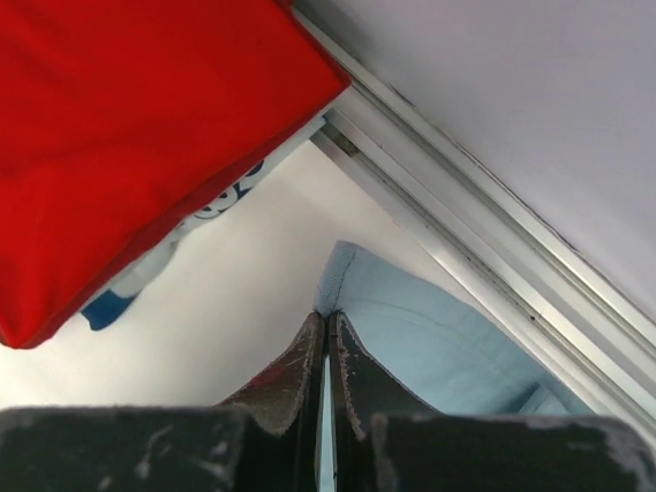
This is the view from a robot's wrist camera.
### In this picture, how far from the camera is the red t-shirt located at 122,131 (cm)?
I'd say 23.9 centimeters.

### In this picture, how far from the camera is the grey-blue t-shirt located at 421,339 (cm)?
I'd say 27.7 centimeters.

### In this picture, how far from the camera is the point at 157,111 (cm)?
I'd say 24.0 centimeters.

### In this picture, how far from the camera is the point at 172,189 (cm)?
I'd say 24.2 centimeters.

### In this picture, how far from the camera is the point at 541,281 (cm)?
I'd say 27.9 centimeters.

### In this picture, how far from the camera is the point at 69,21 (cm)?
I'd say 24.0 centimeters.

